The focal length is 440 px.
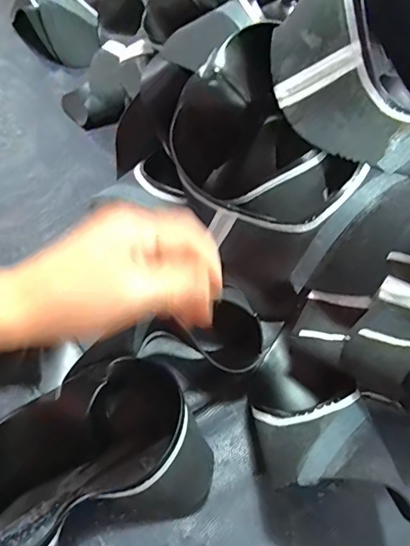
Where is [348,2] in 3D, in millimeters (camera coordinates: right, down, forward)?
(95, -177, 314)

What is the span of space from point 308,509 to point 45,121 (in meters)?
0.545

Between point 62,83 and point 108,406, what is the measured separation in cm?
48.6

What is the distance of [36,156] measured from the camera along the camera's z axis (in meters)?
0.555

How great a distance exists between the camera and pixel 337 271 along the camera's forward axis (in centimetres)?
33.3

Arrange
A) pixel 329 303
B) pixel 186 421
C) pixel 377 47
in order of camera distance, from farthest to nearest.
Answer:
1. pixel 377 47
2. pixel 329 303
3. pixel 186 421

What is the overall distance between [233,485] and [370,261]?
19.9cm

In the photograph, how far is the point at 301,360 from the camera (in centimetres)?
38.1

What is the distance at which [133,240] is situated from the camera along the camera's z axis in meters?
0.233

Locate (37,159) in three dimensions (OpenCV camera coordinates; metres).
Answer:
(-0.199, -0.132, 0.551)

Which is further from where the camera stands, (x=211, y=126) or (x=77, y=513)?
(x=211, y=126)

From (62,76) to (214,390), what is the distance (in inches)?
20.12

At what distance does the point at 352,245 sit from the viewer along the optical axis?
0.325 meters

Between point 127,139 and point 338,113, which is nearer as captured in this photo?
point 338,113

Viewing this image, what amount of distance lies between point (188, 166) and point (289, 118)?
95 millimetres

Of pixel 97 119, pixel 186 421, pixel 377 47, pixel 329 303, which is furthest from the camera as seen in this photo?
pixel 97 119

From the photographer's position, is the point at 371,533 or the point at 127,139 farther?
the point at 127,139

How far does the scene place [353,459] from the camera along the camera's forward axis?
256 millimetres

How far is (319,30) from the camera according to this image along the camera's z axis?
1.066ft

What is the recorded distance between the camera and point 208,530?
0.310 meters

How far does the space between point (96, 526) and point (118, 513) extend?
18mm

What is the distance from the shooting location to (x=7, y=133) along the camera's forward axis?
578 millimetres

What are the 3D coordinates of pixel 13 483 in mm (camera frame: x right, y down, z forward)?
(-144, 159, 317)
